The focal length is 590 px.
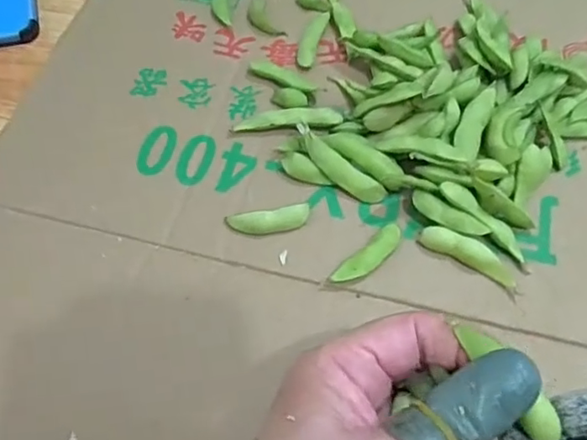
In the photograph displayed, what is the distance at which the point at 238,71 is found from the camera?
0.363 m

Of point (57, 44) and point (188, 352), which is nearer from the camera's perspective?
point (188, 352)

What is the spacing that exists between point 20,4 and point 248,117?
0.176 m

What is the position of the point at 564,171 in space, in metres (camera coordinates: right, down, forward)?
(0.148, -0.026, 0.326)

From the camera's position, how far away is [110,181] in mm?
323

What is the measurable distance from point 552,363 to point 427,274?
69 mm

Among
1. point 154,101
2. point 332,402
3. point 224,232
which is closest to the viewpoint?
point 332,402

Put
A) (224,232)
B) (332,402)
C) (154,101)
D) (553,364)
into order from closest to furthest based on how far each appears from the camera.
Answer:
(332,402), (553,364), (224,232), (154,101)

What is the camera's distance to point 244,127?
1.107 ft

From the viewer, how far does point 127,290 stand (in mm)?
296

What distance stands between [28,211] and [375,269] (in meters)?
0.189

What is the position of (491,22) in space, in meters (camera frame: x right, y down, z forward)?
(0.120, -0.120, 0.361)

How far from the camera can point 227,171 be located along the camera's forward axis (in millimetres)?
328

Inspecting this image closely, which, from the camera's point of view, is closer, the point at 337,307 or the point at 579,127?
the point at 337,307

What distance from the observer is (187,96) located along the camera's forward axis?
1.155 feet

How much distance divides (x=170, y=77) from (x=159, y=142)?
0.163 feet

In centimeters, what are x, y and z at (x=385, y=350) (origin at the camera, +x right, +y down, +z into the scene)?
(3.3, 4.6, 21.0)

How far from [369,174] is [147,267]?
0.127 metres

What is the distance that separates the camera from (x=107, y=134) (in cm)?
33.8

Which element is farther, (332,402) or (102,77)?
(102,77)

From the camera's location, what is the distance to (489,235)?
0.977ft

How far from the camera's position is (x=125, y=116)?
344 mm
